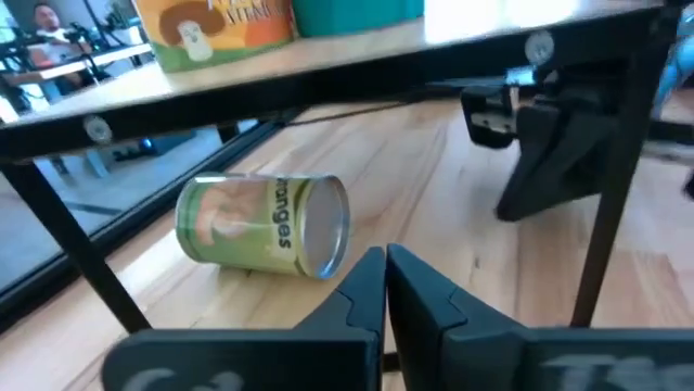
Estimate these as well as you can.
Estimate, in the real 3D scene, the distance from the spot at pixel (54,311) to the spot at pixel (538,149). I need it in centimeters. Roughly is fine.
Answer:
Around 36 cm.
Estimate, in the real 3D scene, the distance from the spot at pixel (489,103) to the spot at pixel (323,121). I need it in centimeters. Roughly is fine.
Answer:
Around 29 cm.
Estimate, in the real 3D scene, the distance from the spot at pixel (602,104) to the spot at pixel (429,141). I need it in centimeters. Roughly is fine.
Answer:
Around 19 cm.
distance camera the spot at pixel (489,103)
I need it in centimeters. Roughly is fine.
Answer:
27 cm or so.
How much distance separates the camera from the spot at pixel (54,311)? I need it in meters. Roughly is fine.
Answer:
About 0.26 m.
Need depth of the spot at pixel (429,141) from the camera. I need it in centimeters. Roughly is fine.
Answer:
Looks like 39 cm.
